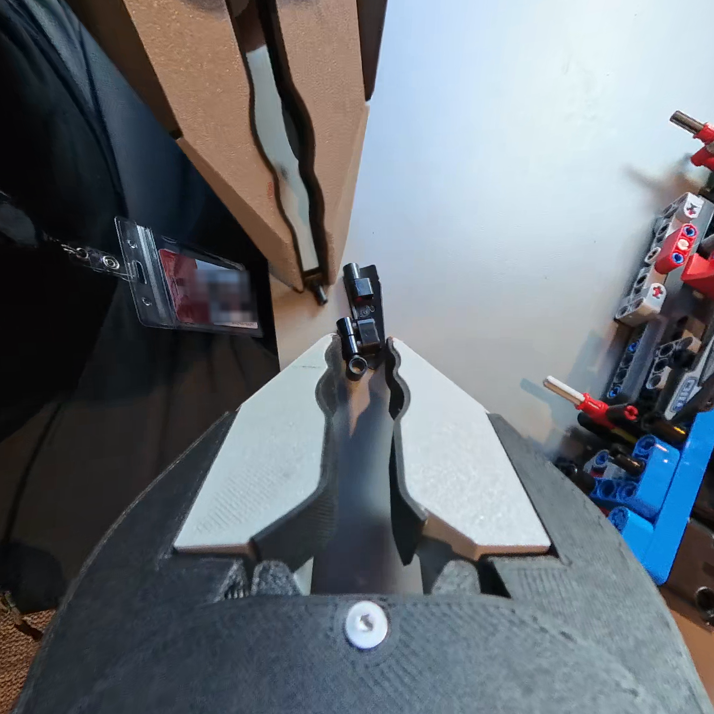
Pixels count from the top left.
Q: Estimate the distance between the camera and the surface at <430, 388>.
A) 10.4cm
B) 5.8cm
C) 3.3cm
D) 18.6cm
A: A) 10.4cm
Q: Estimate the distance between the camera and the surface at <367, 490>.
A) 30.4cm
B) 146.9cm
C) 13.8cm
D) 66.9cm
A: C) 13.8cm
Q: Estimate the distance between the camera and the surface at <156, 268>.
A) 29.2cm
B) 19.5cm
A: B) 19.5cm
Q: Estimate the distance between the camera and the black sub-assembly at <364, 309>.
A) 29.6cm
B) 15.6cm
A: B) 15.6cm
